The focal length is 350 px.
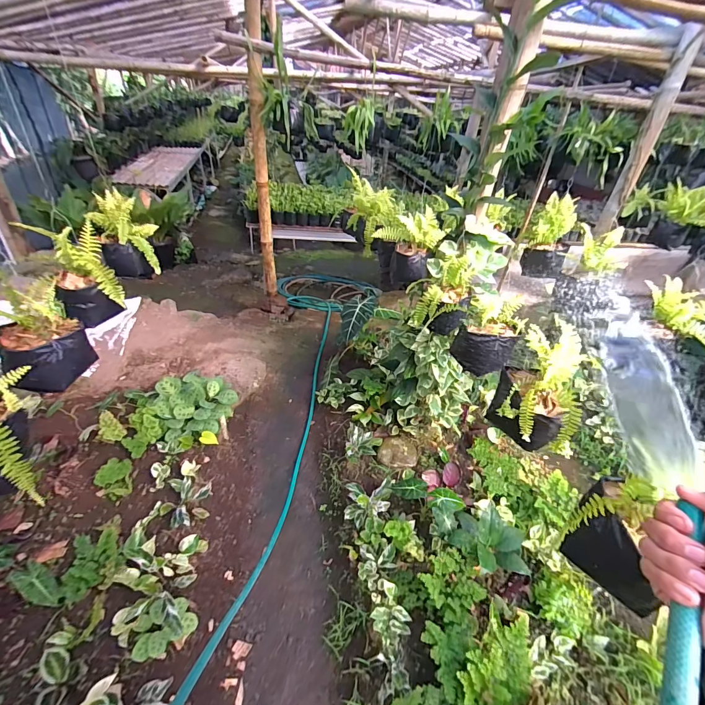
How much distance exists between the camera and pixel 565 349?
71.3cm

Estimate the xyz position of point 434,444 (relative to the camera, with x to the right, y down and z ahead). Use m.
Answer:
(0.392, 0.439, 1.692)

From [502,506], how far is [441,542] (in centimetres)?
28.8

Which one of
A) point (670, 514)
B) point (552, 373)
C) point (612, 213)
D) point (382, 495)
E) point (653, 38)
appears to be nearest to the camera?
point (670, 514)

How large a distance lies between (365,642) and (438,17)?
2.376m

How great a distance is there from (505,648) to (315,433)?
1.108 m

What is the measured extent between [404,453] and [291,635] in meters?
0.798

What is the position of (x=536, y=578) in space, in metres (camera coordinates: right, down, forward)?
(0.641, 0.790, 1.236)

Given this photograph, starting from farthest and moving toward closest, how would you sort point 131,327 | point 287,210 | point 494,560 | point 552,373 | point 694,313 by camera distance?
point 287,210, point 131,327, point 494,560, point 694,313, point 552,373

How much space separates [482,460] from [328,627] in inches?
32.95

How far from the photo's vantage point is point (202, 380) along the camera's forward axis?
1698 mm

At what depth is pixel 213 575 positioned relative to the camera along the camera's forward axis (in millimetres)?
1222

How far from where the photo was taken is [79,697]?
0.885 meters

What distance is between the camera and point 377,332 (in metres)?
2.292

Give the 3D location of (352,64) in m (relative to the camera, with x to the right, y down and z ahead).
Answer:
(-0.002, -1.716, 2.109)

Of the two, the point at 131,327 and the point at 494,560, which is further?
the point at 131,327

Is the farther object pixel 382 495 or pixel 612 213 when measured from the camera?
pixel 612 213

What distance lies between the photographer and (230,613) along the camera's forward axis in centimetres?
92.0

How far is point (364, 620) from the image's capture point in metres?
1.127

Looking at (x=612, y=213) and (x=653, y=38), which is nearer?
(x=653, y=38)

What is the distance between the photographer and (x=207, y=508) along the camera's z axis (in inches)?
53.80

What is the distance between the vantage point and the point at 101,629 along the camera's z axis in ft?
3.356

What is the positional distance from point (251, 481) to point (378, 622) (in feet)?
2.496
